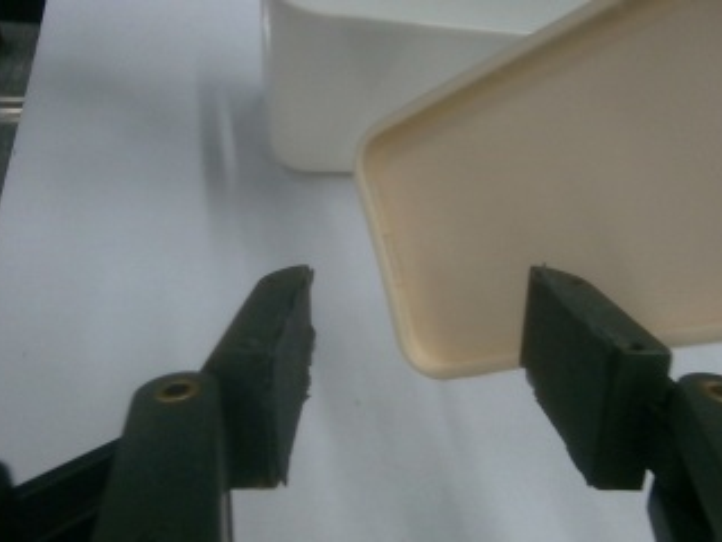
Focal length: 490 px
proximity winner the bin wall at x=348, y=102 vs the surface at x=696, y=301	the surface at x=696, y=301
the surface at x=113, y=272 z-depth	0.211m
range to the surface at x=605, y=398	0.072m
depth margin the surface at x=630, y=211 over the surface at x=235, y=398	0.043m
depth at the surface at x=556, y=339	0.086m
the surface at x=441, y=427 z-depth	0.200m
